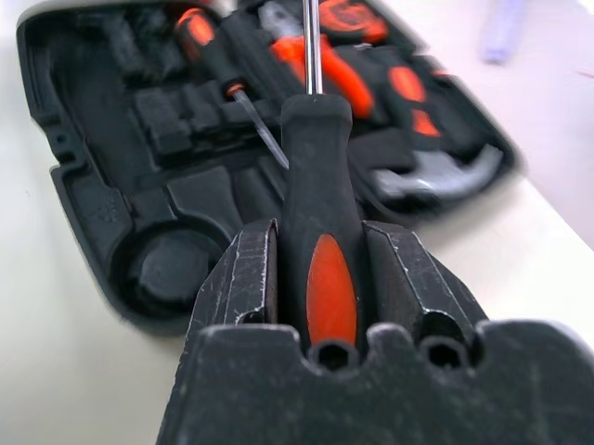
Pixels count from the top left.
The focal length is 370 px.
Query: In this image, which is closer: the screwdriver at (316,232) or the surface at (158,141)?
Result: Pretty sure it's the screwdriver at (316,232).
Query: Would the surface at (68,114) be more than 10 inches from the camera in this shot? Yes or no?
Result: No.
Query: Looking at this photo, what's the depth of the surface at (323,234)?
Result: It's about 3.2 inches away.
